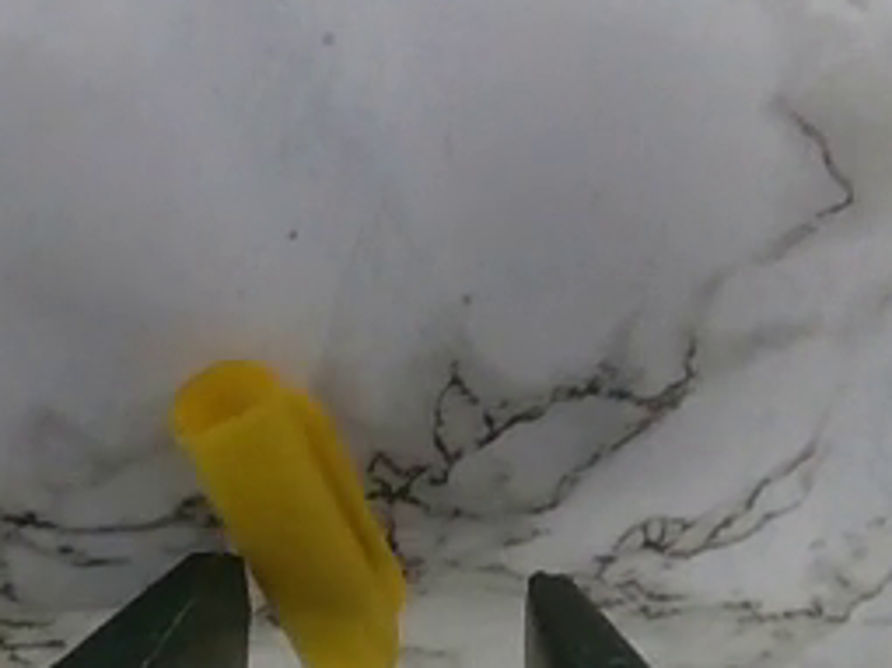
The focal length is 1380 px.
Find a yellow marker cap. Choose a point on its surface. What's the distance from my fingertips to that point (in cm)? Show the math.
Where the fingertips would meet: pixel (370, 605), depth ≈ 14.9 cm
Yellow marker cap: pixel (267, 452), depth ≈ 13.5 cm
Forward = object depth - fingertip depth = 13.5 - 14.9 = -1.4 cm
Right of the fingertips ≈ -1.0 cm
Down from the fingertips ≈ -1.7 cm
Straight-line distance = √(forward² + right² + down²) = √((-1.4)² + (-1.0)² + (-1.7)²) = 2.4 cm
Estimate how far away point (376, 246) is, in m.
0.135
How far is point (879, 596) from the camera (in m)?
0.195
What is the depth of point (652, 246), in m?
0.145
